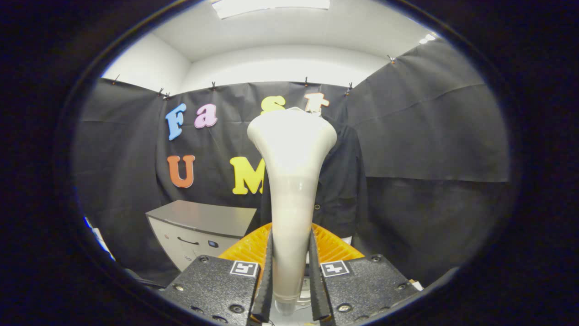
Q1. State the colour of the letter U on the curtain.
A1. The letter U is orange.

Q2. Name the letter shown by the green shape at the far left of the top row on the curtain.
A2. The shape at the far left of the top row is blue rather than green, and it is the letter F.

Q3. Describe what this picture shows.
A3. A fisheye view shows a gripper holding a tall, pale object with a flared top, in front of dark curtains with colourful letters on them and a low cabinet to the left.

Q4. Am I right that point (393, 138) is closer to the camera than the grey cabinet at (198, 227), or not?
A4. no

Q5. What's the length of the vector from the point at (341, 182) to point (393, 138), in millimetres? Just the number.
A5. 385

